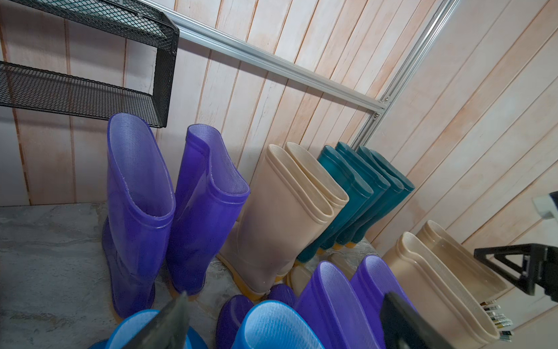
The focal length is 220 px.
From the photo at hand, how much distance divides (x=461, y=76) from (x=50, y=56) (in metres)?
0.940

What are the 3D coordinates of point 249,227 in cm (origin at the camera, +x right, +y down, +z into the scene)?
(-5.4, 9.1, 41.4)

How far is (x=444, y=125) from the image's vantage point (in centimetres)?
68.2

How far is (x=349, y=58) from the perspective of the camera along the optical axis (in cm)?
63.5

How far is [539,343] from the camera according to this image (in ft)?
1.738

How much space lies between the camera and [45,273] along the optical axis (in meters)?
0.365

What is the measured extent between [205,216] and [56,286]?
28.5 centimetres

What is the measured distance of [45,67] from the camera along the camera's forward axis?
0.354m

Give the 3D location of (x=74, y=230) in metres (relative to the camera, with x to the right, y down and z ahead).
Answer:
(-0.384, 0.098, 0.432)

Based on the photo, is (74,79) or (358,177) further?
(358,177)

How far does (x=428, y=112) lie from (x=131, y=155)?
0.814 m

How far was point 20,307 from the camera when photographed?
0.324 metres

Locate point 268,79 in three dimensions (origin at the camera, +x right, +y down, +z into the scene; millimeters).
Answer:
(-25, -219, 557)

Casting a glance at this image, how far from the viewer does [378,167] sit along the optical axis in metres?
0.560

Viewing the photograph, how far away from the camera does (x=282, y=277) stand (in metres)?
0.495

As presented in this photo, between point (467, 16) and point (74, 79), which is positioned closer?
point (74, 79)

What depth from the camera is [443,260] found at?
41.2 cm

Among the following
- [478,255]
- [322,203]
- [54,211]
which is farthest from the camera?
[54,211]

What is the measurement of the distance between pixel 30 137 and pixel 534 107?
107.2cm

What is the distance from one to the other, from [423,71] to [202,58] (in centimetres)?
69.0

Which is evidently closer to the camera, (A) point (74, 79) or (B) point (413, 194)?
(A) point (74, 79)

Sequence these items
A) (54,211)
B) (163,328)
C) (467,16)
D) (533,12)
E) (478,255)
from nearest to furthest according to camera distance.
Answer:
(163,328)
(478,255)
(54,211)
(533,12)
(467,16)

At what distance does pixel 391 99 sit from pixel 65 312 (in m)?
0.946
